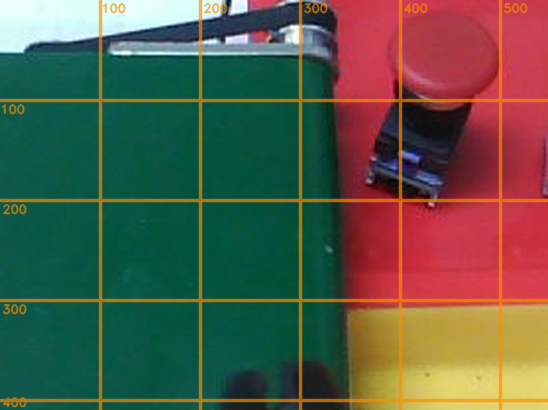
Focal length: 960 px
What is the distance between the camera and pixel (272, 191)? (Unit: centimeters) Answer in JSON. {"result_cm": 30.7}
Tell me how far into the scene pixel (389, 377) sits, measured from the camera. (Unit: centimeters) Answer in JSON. {"result_cm": 34.7}
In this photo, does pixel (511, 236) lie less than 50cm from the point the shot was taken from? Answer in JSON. {"result": true}
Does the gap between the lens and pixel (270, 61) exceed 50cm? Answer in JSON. {"result": false}
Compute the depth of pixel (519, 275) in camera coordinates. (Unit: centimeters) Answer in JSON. {"result_cm": 33.7}
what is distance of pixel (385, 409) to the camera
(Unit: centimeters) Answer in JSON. {"result_cm": 34.2}
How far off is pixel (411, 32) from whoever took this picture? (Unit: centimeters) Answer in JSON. {"result_cm": 33.0}
